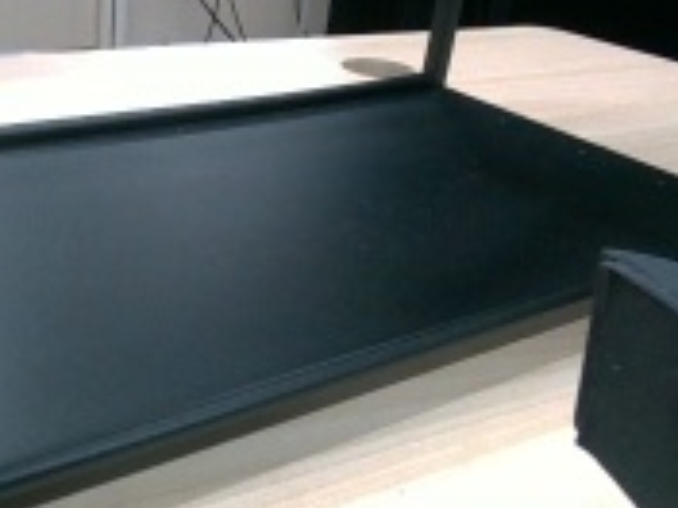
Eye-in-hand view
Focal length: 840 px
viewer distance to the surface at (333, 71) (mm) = 478
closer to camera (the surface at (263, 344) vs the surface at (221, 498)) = surface at (221, 498)
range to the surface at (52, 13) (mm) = 1394
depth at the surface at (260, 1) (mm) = 1653
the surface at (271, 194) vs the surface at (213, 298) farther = surface at (271, 194)
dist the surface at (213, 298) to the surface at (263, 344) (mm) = 24
